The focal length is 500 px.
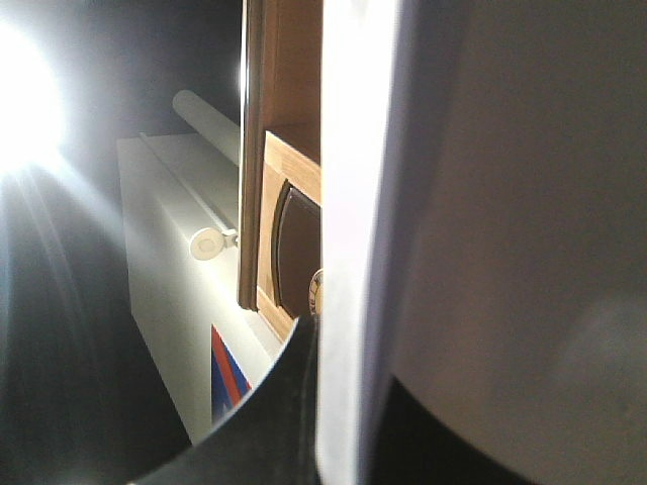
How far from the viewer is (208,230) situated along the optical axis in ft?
4.84

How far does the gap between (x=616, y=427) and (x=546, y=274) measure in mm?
76

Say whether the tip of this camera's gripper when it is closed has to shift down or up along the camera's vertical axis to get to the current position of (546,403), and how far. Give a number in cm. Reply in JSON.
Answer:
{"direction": "down", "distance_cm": 2.7}

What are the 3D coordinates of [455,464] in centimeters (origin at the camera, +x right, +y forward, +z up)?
(1.6, 6.3, -3.0)

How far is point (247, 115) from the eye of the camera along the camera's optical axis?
101.3 cm

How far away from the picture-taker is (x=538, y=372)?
0.16m

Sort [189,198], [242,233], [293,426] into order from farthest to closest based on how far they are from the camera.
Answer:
1. [189,198]
2. [242,233]
3. [293,426]

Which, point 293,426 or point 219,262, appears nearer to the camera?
point 293,426

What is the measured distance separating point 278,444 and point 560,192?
0.382ft

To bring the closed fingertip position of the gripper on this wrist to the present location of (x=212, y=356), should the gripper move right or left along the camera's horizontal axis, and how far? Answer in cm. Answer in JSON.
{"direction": "left", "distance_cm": 39.3}

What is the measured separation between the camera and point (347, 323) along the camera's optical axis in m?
0.09

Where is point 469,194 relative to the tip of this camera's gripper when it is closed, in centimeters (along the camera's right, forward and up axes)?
(3.8, 1.0, 3.8)

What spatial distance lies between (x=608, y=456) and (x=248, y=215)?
1.02 m

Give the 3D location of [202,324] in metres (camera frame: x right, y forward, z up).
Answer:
(-0.432, 1.798, -0.358)

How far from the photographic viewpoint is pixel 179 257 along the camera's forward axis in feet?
6.21

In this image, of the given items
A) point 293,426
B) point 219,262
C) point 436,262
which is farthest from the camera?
point 219,262

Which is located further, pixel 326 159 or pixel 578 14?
pixel 578 14

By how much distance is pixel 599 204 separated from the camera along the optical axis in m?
0.16

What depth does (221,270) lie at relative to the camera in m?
1.55

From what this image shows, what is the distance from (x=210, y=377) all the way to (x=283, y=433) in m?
1.93

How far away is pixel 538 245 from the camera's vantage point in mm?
146

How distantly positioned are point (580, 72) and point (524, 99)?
0.072ft

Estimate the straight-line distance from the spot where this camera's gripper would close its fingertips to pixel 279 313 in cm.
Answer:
105.7

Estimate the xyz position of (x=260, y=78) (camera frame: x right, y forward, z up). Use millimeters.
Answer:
(-122, 967, 281)

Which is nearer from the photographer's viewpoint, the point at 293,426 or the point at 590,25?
the point at 293,426

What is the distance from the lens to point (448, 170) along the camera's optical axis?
5.10 inches

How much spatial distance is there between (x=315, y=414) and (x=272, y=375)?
0.047 ft
